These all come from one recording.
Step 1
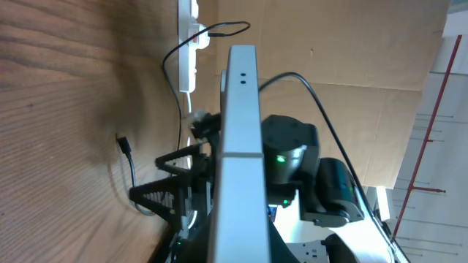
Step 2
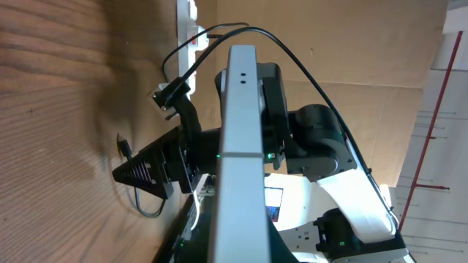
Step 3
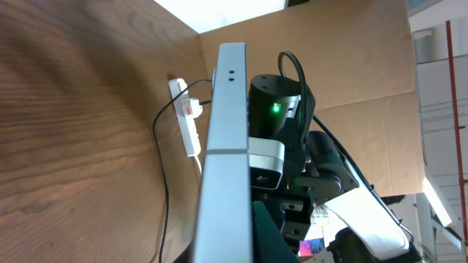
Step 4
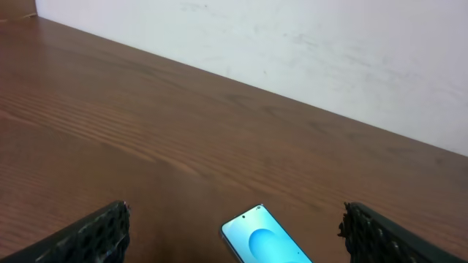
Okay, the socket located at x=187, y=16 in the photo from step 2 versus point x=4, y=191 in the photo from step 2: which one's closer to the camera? point x=4, y=191 in the photo from step 2
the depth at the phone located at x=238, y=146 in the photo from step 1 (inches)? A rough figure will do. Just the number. 3
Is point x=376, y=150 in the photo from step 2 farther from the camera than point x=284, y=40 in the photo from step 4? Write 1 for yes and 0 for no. 1
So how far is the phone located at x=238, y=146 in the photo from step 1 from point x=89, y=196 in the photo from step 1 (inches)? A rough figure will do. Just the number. 11
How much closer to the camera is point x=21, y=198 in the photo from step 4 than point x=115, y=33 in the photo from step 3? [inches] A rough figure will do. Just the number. 7
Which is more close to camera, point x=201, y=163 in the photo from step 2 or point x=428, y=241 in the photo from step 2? point x=201, y=163 in the photo from step 2
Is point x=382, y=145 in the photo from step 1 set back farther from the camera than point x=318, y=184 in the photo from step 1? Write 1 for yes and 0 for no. 1
